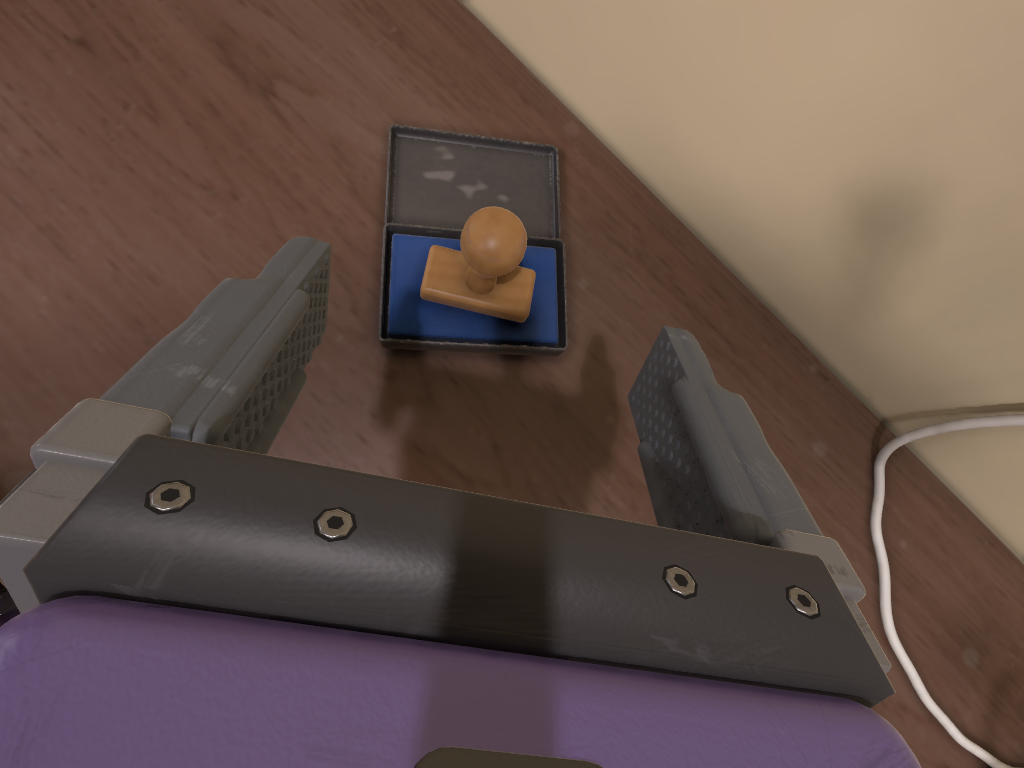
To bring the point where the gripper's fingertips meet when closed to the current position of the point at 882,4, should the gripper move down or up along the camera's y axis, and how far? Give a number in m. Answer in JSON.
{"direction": "up", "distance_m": 0.137}

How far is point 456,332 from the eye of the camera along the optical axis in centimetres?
29.7

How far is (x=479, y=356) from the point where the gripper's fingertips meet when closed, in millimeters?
159

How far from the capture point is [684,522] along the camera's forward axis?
0.117m

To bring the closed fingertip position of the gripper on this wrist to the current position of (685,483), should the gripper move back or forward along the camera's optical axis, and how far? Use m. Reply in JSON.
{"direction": "back", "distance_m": 0.034}

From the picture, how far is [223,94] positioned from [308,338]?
27.2cm

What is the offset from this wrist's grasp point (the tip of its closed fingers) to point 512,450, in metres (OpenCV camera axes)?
(0.006, 0.056, 0.151)

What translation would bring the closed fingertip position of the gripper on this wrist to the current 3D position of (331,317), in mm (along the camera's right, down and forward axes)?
(-99, -22, 146)

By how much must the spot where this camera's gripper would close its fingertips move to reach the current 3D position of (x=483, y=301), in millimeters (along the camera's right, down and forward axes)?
(-10, -29, 134)

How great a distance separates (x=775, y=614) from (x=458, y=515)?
4.2 cm

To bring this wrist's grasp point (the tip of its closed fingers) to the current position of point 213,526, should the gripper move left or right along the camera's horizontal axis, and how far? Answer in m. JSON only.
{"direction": "left", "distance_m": 0.027}

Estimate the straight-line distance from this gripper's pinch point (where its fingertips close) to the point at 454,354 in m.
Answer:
0.159

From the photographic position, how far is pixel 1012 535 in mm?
353

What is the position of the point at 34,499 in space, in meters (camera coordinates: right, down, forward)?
(-0.058, 0.014, 0.063)

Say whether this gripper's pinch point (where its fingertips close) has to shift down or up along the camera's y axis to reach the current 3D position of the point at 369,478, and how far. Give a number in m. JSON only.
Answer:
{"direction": "down", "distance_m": 0.029}

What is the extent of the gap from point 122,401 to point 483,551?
0.195 ft

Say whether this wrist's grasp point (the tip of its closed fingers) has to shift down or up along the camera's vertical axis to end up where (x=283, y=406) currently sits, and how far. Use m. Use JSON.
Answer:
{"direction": "down", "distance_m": 0.022}

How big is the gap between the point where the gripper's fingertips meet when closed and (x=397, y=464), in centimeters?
16.0

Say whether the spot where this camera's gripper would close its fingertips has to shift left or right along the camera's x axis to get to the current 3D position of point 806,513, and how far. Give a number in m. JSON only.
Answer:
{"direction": "right", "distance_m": 0.062}

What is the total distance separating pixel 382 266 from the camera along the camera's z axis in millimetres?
294
